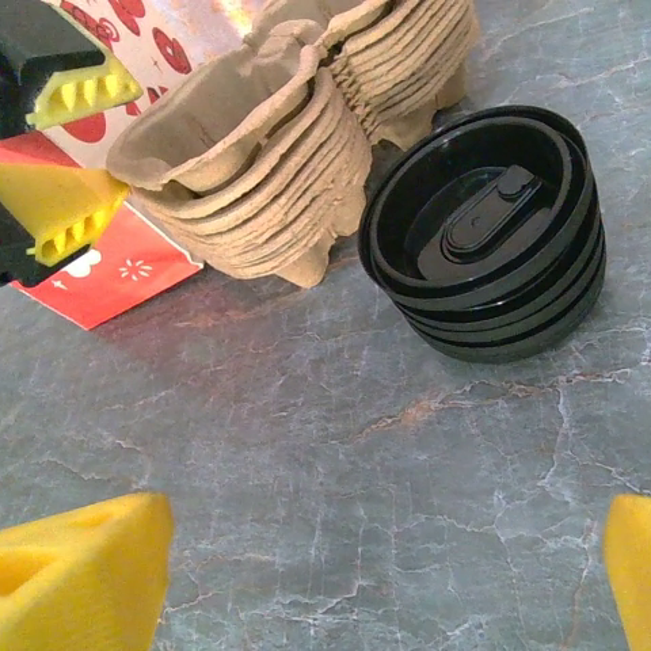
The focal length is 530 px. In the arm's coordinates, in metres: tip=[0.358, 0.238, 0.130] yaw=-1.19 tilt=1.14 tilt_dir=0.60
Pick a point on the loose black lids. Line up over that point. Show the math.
Loose black lids: pixel (491, 231)
Spot straight below the gripper: (532, 610)
Gap right in the image: about 0.016 m (as if seen from straight overhead; perspective puts the point's pixel left of the landing spot)
Gap up in the image: about 0.118 m
Image right, in the arm's axes = (cos(yaw), sin(yaw)) = (cos(-1.19), sin(-1.19)) = (0.372, -0.928)
Image up, in the arm's axes = (-sin(yaw), cos(yaw)) = (0.928, 0.372)
Move = gap right * image right + gap up * image up = 0.016 * (0.372, -0.928) + 0.118 * (0.928, 0.372) = (0.115, 0.029) m
Target = tip + move = (0.358, 0.238) + (0.115, 0.029) = (0.473, 0.267) m
Distance to move = sqrt(0.115^2 + 0.029^2) = 0.119 m
Lined up already (within 0.02 m)? 0.119 >= 0.02, so no
